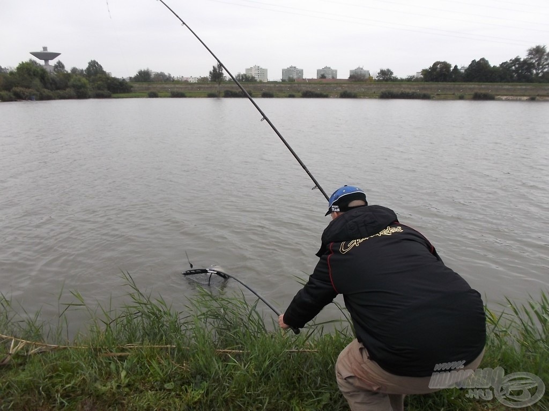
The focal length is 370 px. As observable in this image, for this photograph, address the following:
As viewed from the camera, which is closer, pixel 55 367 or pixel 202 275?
pixel 55 367

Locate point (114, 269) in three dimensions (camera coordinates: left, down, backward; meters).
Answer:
(3.05, 1.22, -7.06)

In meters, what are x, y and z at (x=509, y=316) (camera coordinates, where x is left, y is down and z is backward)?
(-3.42, 1.61, -5.39)

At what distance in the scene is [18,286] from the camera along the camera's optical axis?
6.41m

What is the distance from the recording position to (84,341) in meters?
3.80

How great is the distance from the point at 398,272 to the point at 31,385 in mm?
2947

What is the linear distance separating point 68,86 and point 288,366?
8343 cm

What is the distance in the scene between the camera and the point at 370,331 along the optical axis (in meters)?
2.13

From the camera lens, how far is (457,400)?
2.75 metres

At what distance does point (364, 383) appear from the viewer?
2324 mm

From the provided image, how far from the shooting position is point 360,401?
2385 mm

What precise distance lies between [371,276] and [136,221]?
8.40 meters

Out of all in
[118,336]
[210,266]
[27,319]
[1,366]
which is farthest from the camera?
[210,266]

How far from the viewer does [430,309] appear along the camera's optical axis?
1947 mm

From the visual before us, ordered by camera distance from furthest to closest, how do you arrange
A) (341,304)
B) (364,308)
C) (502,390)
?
1. (341,304)
2. (502,390)
3. (364,308)

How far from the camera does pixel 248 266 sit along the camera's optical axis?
7207mm

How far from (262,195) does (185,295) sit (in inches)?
229

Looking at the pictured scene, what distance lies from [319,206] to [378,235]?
8152mm

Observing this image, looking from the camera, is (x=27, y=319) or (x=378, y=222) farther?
(x=27, y=319)

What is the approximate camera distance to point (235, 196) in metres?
11.5

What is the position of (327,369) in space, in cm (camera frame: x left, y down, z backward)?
(-44, 138, -310)

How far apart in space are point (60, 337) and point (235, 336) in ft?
7.70

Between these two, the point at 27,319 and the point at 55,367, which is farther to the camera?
the point at 27,319
